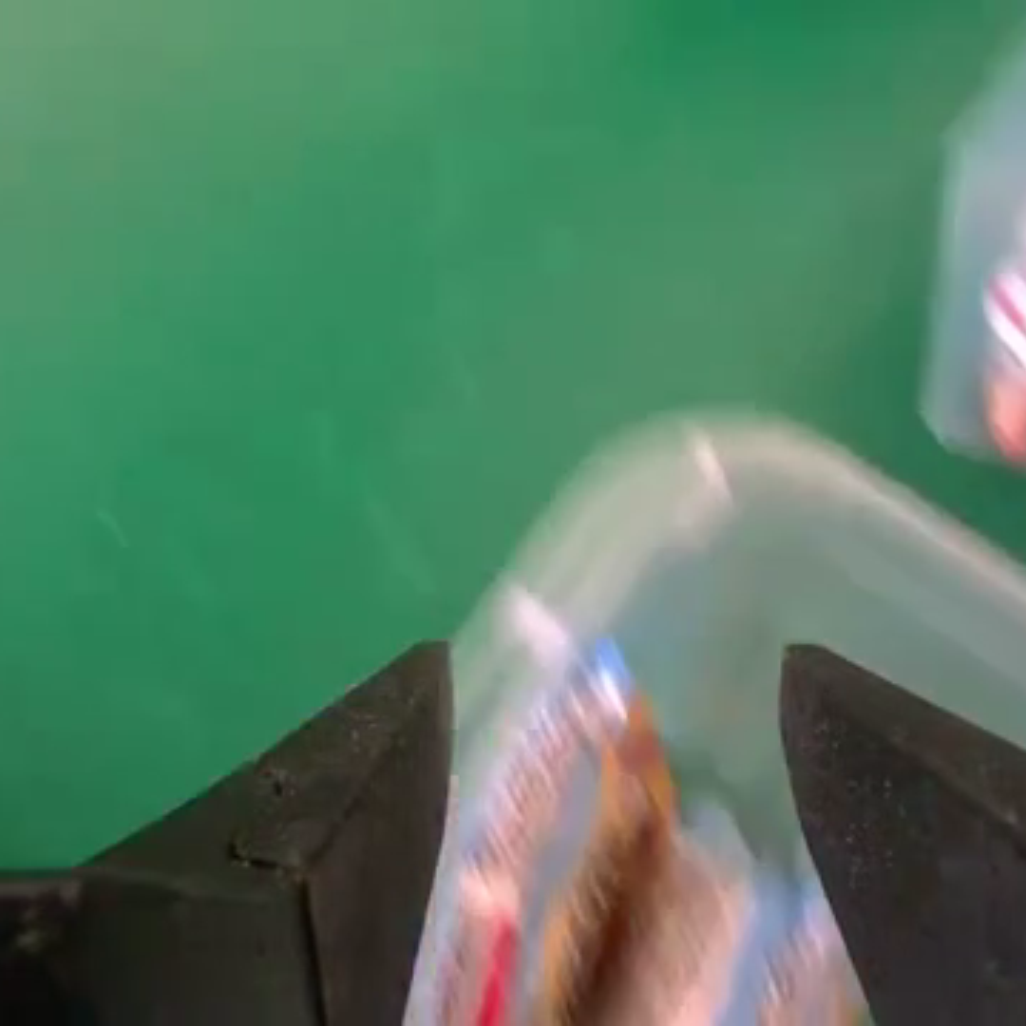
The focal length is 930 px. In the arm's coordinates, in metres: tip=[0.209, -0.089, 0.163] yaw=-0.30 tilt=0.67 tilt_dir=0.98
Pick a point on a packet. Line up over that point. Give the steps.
Packet: at (571, 853)
Spot straight below the gripper: (519, 723)
Gap right in the image: about 0.010 m
Gap up in the image: about -0.022 m
Image right, in the arm's axes = (cos(yaw), sin(yaw)) = (cos(-0.30), sin(-0.30)) = (0.955, -0.296)
Image up, in the arm's axes = (-sin(yaw), cos(yaw)) = (0.296, 0.955)
Move = gap right * image right + gap up * image up = 0.010 * (0.955, -0.296) + (-0.022) * (0.296, 0.955) = (0.003, -0.024) m
New position = tip + move = (0.209, -0.089) + (0.003, -0.024) = (0.212, -0.113) m
Length of the move = sqrt(0.003^2 + (-0.024)^2) = 0.024 m
Lined up already (within 0.02 m)? 0.024 >= 0.02, so no
